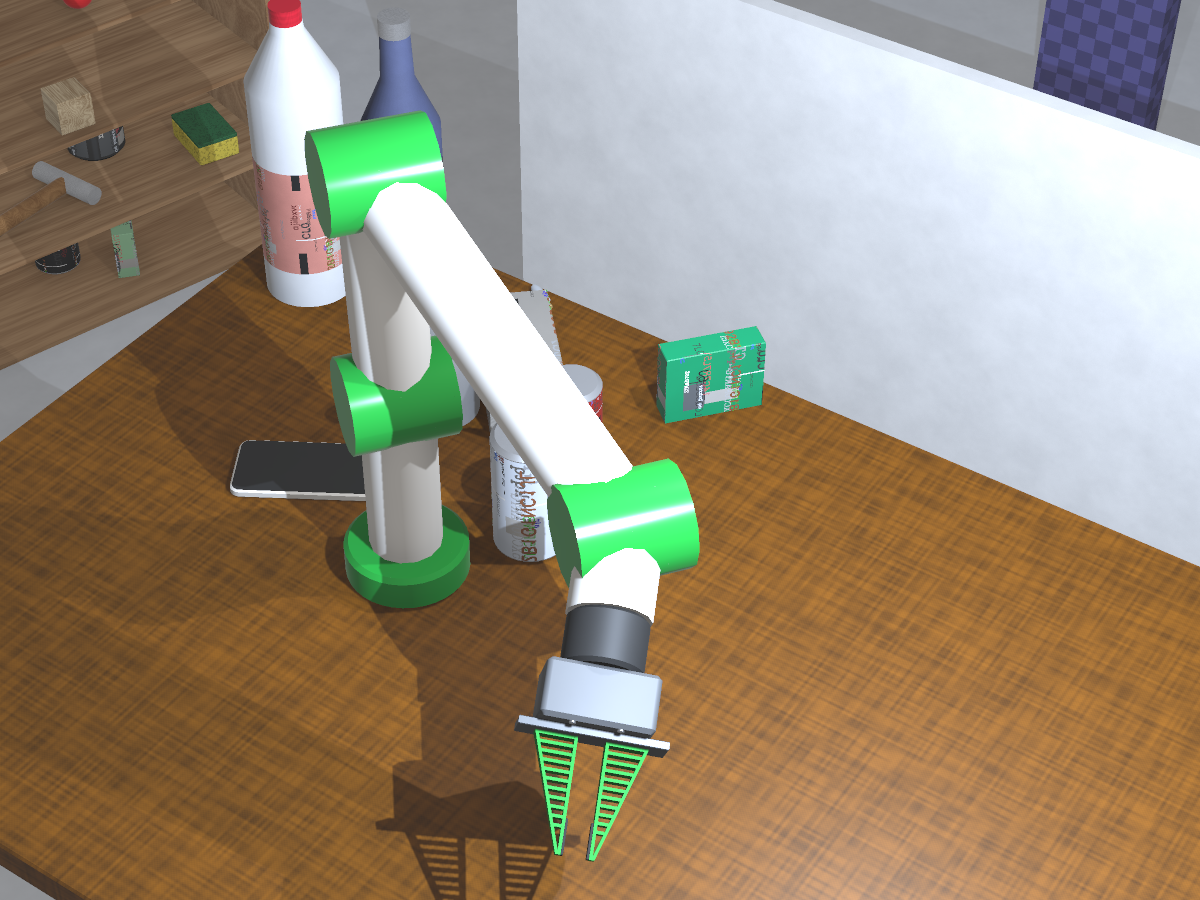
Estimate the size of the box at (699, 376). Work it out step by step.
True span ≈ 10.1 cm
Opposite edges: (657, 384), (764, 364)
Apparent span = √((764 − 657)² + (384 − 364)²) = 109 px
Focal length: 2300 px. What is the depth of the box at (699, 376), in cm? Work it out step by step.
Depth = focal length × true span / apparent span = 2300 × 10.1 / 109 = 213.1 cm
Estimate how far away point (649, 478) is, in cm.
162.8
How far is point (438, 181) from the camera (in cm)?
169.4
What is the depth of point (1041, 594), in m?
1.95
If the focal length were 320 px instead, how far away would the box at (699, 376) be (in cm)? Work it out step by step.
Depth = focal length × true span / apparent span = 320 × 10.1 / 109 = 29.7 cm
